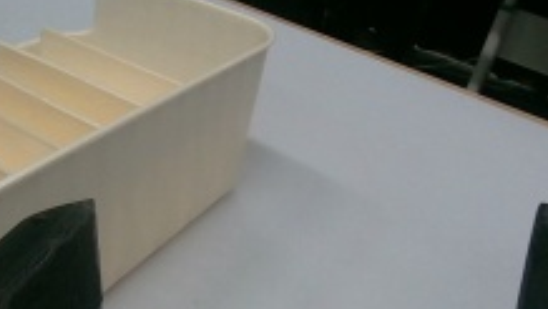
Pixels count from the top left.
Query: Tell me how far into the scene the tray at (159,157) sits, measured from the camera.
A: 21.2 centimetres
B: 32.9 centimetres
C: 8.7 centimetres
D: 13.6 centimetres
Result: A
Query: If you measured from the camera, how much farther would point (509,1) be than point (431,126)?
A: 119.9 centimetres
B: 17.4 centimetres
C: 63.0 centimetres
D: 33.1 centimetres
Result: A
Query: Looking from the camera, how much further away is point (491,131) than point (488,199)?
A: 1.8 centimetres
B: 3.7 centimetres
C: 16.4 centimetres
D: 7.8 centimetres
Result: D
